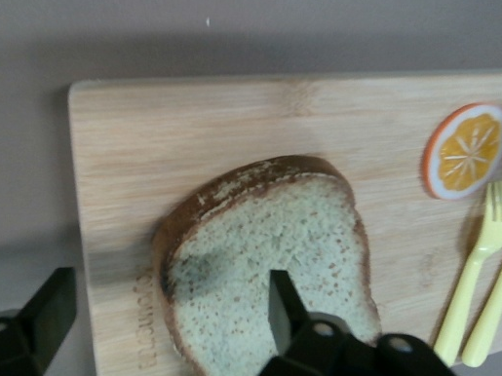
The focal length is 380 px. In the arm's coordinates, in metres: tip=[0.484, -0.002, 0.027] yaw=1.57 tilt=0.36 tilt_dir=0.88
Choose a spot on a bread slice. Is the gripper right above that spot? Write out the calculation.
Bread slice: pixel (281, 212)
Where the gripper would land: (174, 280)
Error right in the image ≈ 0.050 m
Error up in the image ≈ 0.025 m
Image right, in the arm's axes = (cos(yaw), sin(yaw)) = (cos(1.57), sin(1.57)) = (0.001, 1.000)
Image up, in the arm's axes = (-sin(yaw), cos(yaw)) = (-1.000, 0.001)
Move = error right * image right + error up * image up = 0.050 * (0.001, 1.000) + 0.025 * (-1.000, 0.001) = (-0.025, 0.050) m
Goal = tip + move = (0.484, -0.002) + (-0.025, 0.050) = (0.459, 0.048) m
Distance to move = sqrt((-0.025)^2 + 0.050^2) = 0.056 m
Lined up (within 0.02 m)? 0.056 >= 0.02, so no
